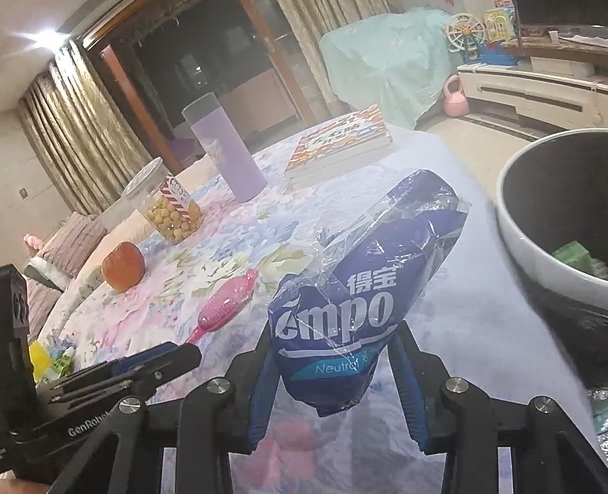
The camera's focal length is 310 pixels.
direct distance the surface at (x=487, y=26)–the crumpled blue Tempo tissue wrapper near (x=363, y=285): 189 cm
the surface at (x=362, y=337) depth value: 9 cm
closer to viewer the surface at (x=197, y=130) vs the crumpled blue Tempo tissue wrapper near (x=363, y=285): The crumpled blue Tempo tissue wrapper near (x=363, y=285)
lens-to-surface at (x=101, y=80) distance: 210 cm
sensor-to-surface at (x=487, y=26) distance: 115 cm
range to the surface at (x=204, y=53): 297 cm
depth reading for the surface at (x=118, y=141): 234 cm
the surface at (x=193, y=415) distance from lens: 6 cm
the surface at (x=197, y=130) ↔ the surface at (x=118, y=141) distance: 255 cm
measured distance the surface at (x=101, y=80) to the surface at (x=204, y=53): 133 cm
